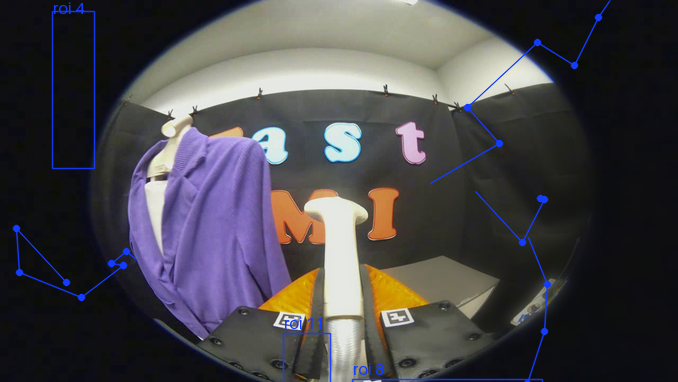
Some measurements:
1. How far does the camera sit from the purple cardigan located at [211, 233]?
around 182 millimetres
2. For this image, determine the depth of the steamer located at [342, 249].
around 137 millimetres
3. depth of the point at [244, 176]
around 211 millimetres
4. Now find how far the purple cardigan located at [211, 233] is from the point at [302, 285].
around 170 millimetres
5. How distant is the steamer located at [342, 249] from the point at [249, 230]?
around 138 millimetres
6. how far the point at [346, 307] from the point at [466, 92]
around 2219 millimetres
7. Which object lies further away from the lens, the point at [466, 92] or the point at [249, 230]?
the point at [466, 92]
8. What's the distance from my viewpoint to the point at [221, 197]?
around 194 millimetres
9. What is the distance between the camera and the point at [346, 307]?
around 89 millimetres
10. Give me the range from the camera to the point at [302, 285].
around 104 millimetres
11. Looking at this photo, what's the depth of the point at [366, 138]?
around 863 millimetres
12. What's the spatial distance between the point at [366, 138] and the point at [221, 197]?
around 811 millimetres
